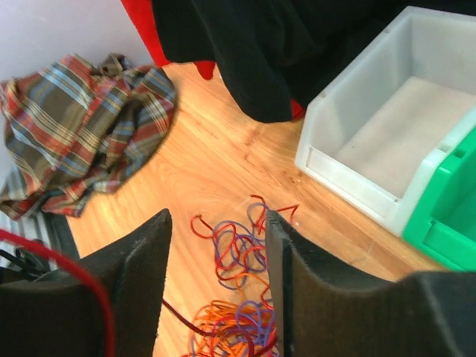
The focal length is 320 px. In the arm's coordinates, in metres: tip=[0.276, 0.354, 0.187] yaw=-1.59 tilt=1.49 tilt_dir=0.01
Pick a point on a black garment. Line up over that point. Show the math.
Black garment: at (282, 44)
Where the gripper would land: (309, 306)
Error right in the image ≈ 0.037 m (measured parallel to the ground, though from here the point appears left of the landing spot)
Error up in the image ≈ 0.160 m
Image right, in the arm's axes = (cos(yaw), sin(yaw)) = (cos(-1.59), sin(-1.59)) = (-0.019, -1.000)
Image up, in the arm's axes = (-sin(yaw), cos(yaw)) = (1.000, -0.019)
Move = error right × image right + error up × image up = 0.037 × (-0.019, -1.000) + 0.160 × (1.000, -0.019) = (0.159, -0.040) m
Target = tip + move = (0.276, 0.354) + (0.159, -0.040) = (0.435, 0.314) m
Distance to move = √(0.159² + (-0.040)²) = 0.164 m
Lined up already (within 0.02 m)? 0.164 ≥ 0.02, so no
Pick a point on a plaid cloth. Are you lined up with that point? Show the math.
Plaid cloth: at (87, 113)
Where the gripper would land: (309, 306)
Error right in the image ≈ -0.258 m
Error up in the image ≈ 0.266 m
Image right, in the arm's axes = (cos(yaw), sin(yaw)) = (cos(-1.59), sin(-1.59)) = (-0.019, -1.000)
Image up, in the arm's axes = (-sin(yaw), cos(yaw)) = (1.000, -0.019)
Move = error right × image right + error up × image up = -0.258 × (-0.019, -1.000) + 0.266 × (1.000, -0.019) = (0.271, 0.253) m
Target = tip + move = (0.276, 0.354) + (0.271, 0.253) = (0.547, 0.607) m
Distance to move = √(0.271² + 0.253²) = 0.371 m
Lined up (within 0.02 m)? 0.371 ≥ 0.02, so no
